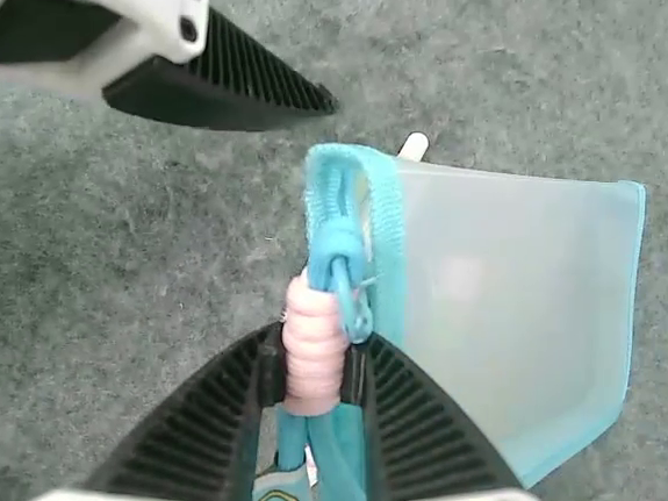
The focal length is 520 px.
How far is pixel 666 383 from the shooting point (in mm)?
304

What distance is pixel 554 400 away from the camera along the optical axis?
27.6 cm

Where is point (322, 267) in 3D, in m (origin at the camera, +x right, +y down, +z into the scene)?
(-0.003, 0.004, 0.123)

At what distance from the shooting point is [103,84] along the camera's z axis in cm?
12.7

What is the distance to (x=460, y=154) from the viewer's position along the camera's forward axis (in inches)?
11.67

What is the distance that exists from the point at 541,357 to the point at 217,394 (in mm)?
212

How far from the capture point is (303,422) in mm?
136

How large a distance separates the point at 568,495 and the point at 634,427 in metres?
0.057

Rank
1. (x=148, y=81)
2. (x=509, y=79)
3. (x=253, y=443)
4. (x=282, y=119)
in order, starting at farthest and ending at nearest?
(x=509, y=79)
(x=282, y=119)
(x=148, y=81)
(x=253, y=443)

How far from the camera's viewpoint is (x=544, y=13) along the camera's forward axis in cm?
31.8

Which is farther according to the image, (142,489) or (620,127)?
(620,127)

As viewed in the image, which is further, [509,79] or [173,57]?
[509,79]

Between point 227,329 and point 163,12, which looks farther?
point 227,329

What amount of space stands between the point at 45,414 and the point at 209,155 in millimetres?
144

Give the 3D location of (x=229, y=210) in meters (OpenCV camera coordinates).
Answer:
(-0.053, -0.020, 0.266)

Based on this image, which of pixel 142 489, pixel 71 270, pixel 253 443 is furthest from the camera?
pixel 71 270

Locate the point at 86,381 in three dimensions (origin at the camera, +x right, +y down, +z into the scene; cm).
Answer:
(-11.6, 6.2, 25.0)

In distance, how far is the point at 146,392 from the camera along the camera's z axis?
253 mm

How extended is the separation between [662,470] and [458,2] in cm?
29.5

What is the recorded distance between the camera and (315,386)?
0.125 m

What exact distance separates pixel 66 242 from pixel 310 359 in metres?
0.181

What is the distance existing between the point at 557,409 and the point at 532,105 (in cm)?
17.4

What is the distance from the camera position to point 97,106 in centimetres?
26.2
